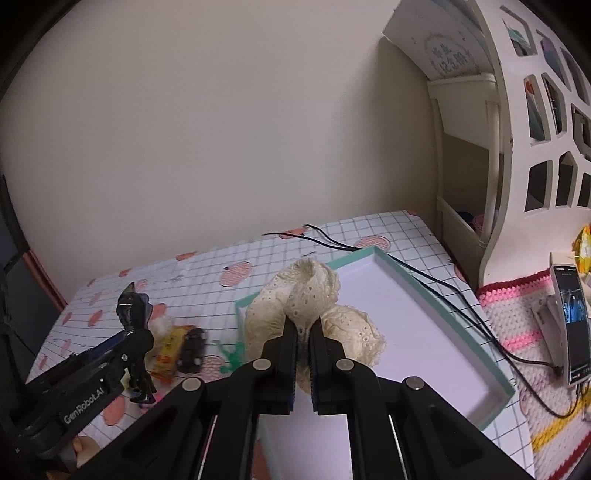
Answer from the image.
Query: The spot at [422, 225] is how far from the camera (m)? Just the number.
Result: 0.400
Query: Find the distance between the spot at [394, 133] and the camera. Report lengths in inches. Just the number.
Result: 15.7
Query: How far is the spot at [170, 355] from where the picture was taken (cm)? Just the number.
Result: 25.5
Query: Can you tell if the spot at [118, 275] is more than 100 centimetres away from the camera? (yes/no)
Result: no
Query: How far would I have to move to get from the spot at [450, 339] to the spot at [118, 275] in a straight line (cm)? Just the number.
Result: 80.0
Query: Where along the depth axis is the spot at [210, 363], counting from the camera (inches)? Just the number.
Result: 10.2
